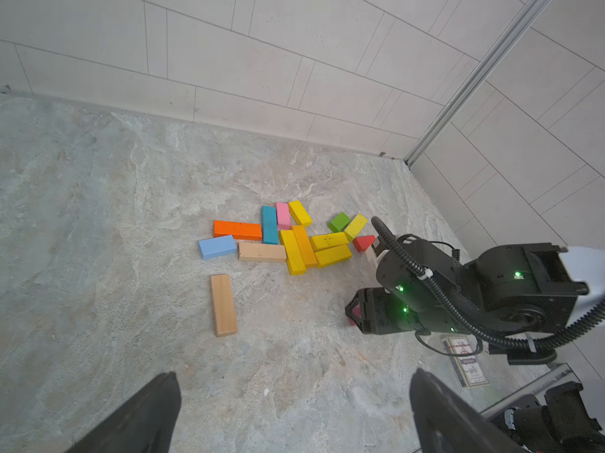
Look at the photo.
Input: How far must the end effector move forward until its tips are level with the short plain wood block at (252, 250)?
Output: 0.328 m
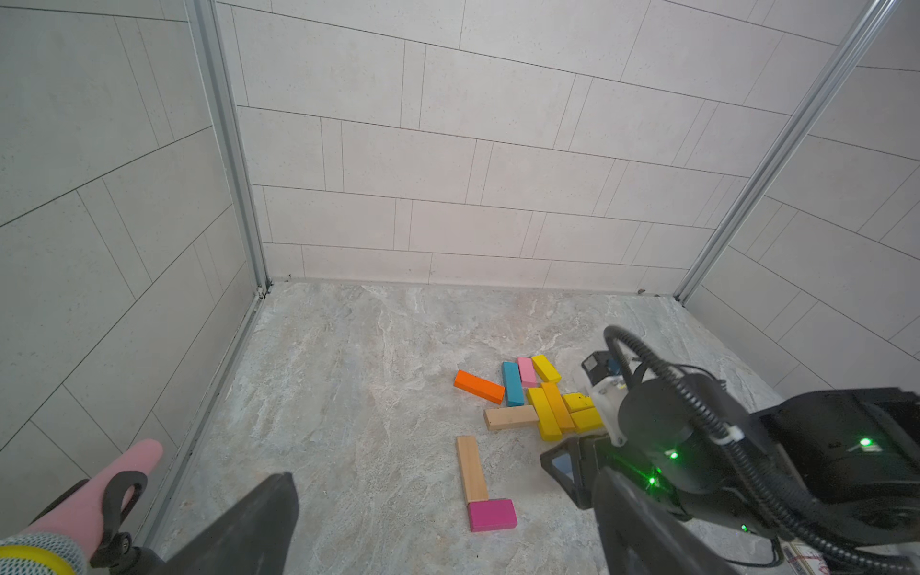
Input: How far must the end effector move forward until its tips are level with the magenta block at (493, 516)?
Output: 0.185 m
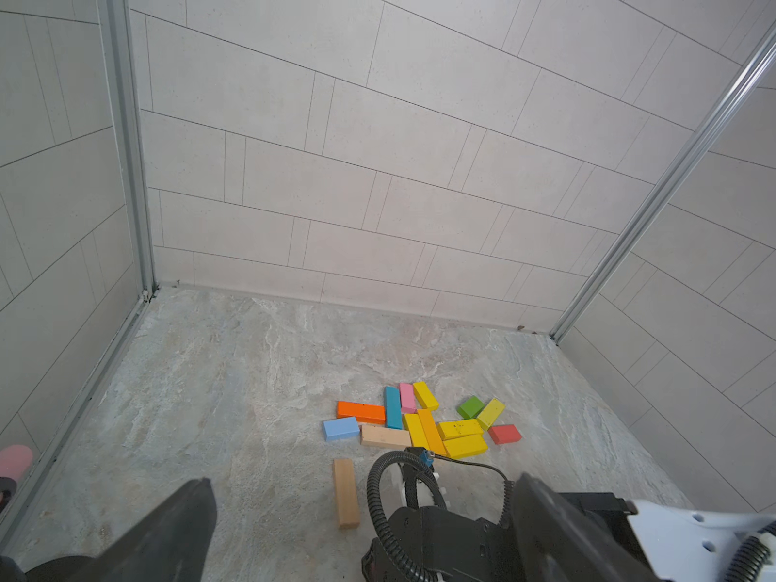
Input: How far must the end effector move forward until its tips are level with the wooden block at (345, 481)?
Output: 0.253 m
